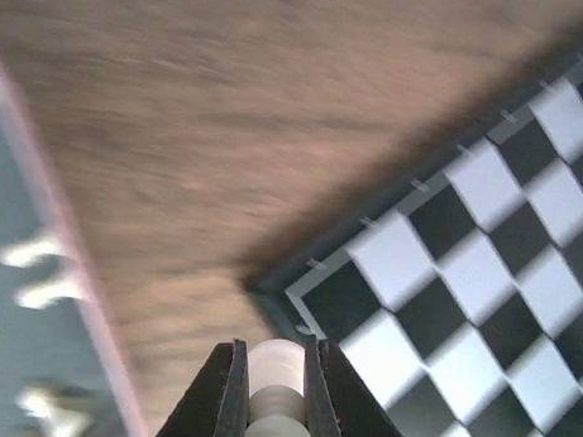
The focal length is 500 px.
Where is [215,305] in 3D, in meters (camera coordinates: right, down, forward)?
(-0.033, 0.038, 0.218)

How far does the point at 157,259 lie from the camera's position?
0.691 feet

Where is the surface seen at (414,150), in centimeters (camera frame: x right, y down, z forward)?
(6.2, -3.5, 25.3)

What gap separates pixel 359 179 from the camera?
0.795ft

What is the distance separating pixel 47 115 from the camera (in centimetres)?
19.9

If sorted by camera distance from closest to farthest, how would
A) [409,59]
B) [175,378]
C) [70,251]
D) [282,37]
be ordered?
1. [70,251]
2. [175,378]
3. [282,37]
4. [409,59]

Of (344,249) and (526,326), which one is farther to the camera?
(526,326)

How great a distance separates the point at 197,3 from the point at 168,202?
94mm

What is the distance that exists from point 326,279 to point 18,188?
0.132m

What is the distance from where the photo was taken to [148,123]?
21.2cm

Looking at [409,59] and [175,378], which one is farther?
[409,59]

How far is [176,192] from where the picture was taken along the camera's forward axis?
21.5cm

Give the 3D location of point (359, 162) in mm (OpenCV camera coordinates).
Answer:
(33, -28, 243)

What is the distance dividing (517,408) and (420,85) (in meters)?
0.165

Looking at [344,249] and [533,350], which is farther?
[533,350]

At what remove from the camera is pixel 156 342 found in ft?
0.685

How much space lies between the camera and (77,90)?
0.668 ft

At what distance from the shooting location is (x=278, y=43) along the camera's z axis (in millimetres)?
233

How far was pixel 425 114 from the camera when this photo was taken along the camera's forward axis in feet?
0.841

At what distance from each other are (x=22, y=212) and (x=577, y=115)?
10.86 inches

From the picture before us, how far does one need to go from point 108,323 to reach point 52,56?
4.51 inches

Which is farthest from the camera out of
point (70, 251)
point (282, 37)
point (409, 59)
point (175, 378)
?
point (409, 59)

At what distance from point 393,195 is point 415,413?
3.85 inches
